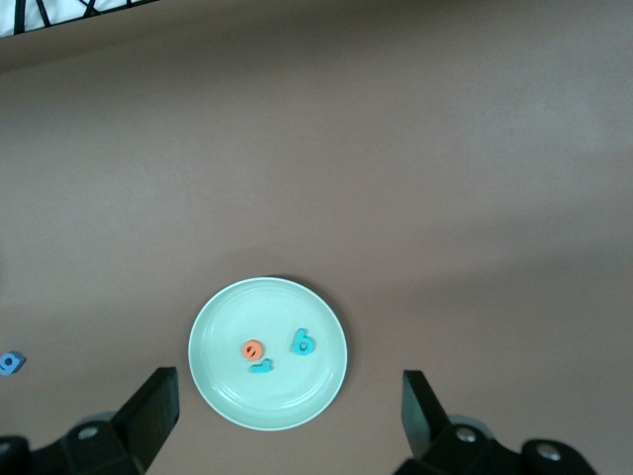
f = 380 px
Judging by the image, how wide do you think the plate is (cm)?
19.8
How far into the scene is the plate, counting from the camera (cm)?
50.3
